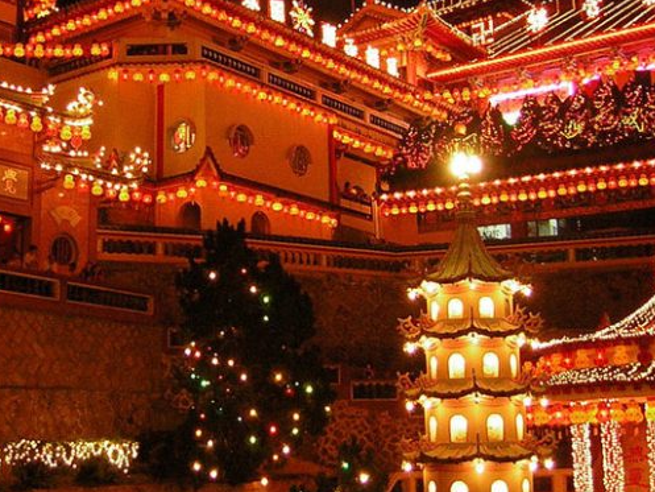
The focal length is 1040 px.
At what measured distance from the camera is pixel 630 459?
61.0 feet

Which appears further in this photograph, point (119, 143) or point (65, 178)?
point (119, 143)

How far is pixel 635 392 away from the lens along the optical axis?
15.4 m

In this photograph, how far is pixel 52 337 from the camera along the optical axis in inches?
724

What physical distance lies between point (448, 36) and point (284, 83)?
1071 centimetres

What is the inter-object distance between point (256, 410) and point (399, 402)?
5182 millimetres

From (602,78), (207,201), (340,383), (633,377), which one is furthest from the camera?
(602,78)

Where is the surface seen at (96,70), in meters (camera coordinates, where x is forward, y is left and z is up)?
(27.53, 6.18, 4.69)

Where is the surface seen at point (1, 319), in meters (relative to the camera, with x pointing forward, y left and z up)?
(17.50, 5.52, -1.25)

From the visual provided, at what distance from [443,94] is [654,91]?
9856 millimetres

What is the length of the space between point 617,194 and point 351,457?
1822cm

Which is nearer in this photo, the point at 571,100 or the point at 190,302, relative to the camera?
the point at 190,302

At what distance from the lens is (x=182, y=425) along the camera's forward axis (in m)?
17.6

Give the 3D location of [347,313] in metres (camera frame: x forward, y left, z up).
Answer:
(24.62, -0.46, -1.58)

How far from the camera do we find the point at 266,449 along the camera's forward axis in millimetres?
17277

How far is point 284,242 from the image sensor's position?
2435 centimetres

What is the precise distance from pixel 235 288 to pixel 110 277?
609 centimetres

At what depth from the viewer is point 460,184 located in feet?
48.6

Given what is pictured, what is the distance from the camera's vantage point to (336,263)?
81.7 feet

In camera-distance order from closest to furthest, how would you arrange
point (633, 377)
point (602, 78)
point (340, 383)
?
point (633, 377) → point (340, 383) → point (602, 78)

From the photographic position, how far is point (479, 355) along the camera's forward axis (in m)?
14.0

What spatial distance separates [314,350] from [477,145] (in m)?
14.5

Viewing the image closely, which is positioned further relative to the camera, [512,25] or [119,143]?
[512,25]
